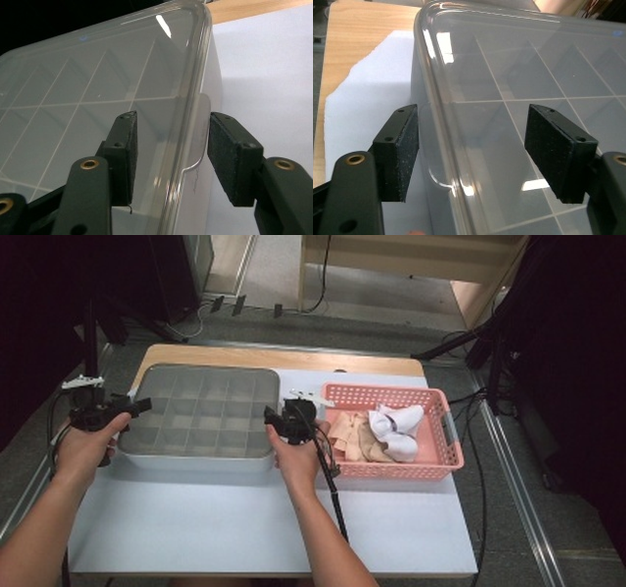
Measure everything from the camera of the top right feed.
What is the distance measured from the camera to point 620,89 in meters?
0.23

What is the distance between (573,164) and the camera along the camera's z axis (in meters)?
0.07

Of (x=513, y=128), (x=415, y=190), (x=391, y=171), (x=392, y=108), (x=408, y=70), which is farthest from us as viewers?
(x=408, y=70)

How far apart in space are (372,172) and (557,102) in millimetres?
163

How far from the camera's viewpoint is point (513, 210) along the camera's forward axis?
97 mm

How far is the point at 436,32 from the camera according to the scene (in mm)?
161

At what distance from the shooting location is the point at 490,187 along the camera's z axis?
99 mm

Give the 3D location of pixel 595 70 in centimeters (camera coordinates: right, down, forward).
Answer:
(13.1, -4.9, 23.2)

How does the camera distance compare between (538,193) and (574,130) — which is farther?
(538,193)

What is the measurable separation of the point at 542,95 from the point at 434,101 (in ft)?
0.38

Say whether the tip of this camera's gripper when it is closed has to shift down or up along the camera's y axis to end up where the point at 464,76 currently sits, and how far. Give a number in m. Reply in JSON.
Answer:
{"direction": "up", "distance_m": 0.037}

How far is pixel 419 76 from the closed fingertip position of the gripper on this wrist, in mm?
41

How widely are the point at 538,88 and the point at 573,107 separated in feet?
0.12

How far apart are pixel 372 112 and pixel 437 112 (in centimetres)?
12.1

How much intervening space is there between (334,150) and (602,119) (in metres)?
0.23

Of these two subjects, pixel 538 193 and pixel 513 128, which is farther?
pixel 513 128

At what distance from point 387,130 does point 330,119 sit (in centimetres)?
12.5

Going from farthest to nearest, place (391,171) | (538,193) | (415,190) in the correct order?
1. (415,190)
2. (538,193)
3. (391,171)

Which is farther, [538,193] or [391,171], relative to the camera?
[538,193]

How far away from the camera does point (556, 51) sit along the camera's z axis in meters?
0.22

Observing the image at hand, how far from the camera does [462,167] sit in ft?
0.25

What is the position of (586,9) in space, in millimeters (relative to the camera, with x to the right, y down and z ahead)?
(981, -913, 1870)

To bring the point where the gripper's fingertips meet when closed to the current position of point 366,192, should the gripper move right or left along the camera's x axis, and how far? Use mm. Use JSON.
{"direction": "left", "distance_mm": 27}

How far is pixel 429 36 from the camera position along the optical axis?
0.13 m

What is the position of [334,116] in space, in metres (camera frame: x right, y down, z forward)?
(-0.114, 0.000, 0.171)

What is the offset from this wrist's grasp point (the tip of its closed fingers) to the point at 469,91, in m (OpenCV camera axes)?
(-0.001, -0.025, 0.031)

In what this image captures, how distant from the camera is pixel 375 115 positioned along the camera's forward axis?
0.601 ft
